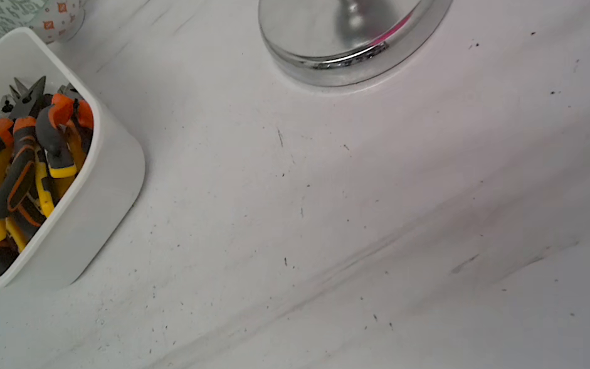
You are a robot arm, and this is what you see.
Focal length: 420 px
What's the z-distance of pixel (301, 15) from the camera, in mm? approximately 310mm
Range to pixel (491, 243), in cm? approximately 22.2cm
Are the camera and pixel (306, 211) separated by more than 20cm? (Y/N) Y
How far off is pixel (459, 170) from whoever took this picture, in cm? approximately 24.2cm
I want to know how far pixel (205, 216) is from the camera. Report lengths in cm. approximately 31.0cm
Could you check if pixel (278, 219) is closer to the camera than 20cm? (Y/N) N
